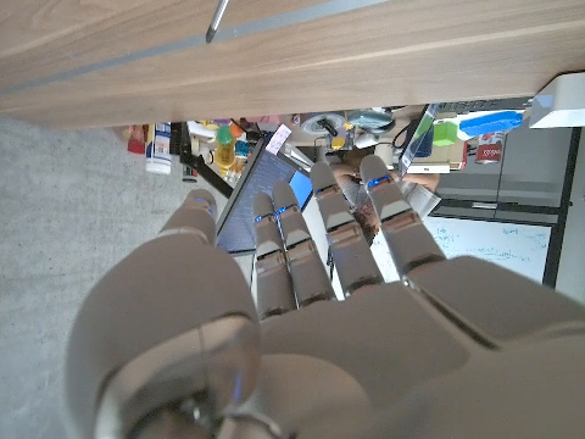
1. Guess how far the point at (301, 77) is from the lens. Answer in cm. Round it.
Roughly 45 centimetres.
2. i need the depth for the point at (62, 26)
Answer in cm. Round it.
Roughly 34 centimetres.
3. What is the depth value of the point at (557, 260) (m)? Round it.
Roughly 1.69 metres.
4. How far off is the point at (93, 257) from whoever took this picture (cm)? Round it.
Roughly 106 centimetres.
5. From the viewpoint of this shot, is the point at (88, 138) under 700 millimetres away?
No.
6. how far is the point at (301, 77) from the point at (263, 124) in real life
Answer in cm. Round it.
Roughly 62 centimetres.
